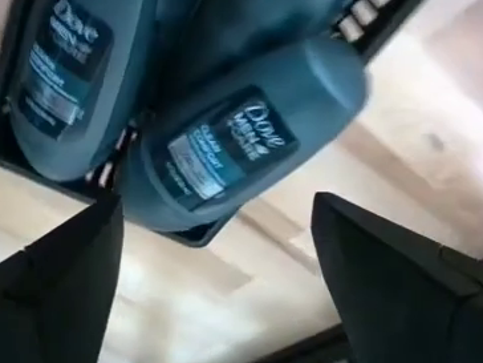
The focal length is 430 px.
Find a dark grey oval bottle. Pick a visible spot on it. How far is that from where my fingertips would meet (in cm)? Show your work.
Where the fingertips would meet: pixel (228, 218), depth ≈ 10.9 cm
Dark grey oval bottle: pixel (92, 24), depth ≈ 12.4 cm
Forward = object depth - fingertip depth = 12.4 - 10.9 = 1.5 cm
Right of the fingertips ≈ -3.7 cm
Down from the fingertips ≈ -5.3 cm
Straight-line distance = √(forward² + right² + down²) = √(1.5² + (-3.7)² + (-5.3)²) = 6.6 cm
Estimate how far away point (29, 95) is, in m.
0.148
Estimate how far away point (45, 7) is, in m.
0.131
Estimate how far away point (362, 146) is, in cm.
22.7
